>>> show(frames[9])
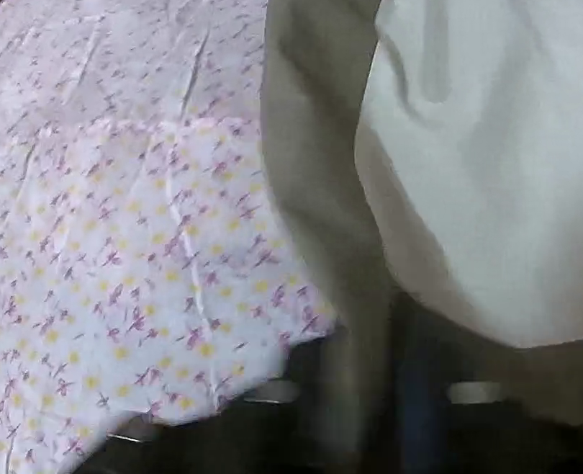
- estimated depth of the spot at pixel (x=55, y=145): 7.1 inches
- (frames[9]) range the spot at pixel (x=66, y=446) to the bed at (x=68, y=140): 5.1 inches
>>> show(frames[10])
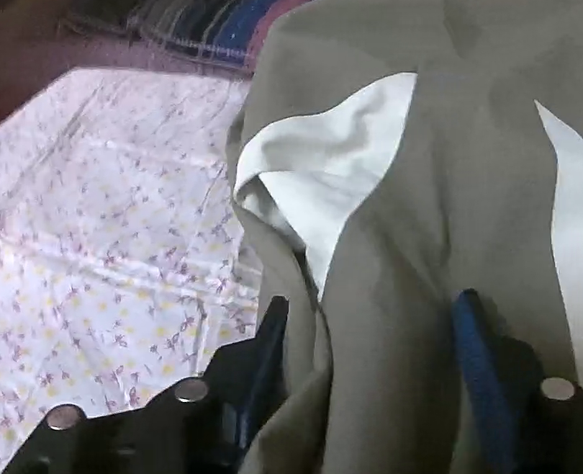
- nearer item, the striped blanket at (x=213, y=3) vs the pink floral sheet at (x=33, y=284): the pink floral sheet
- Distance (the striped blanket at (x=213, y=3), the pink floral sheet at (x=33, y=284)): 44.1 inches
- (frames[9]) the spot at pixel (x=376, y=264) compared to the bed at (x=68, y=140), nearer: the spot at pixel (x=376, y=264)
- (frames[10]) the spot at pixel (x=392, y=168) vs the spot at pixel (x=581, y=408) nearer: the spot at pixel (x=581, y=408)
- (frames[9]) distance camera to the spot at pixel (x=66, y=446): 4.4 inches
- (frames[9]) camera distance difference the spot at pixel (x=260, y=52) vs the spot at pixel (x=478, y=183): 2.1 inches
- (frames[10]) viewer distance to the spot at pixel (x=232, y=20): 41.3 inches
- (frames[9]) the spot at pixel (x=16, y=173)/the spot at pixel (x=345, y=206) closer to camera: the spot at pixel (x=345, y=206)
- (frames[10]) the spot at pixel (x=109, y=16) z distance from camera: 42.1 inches
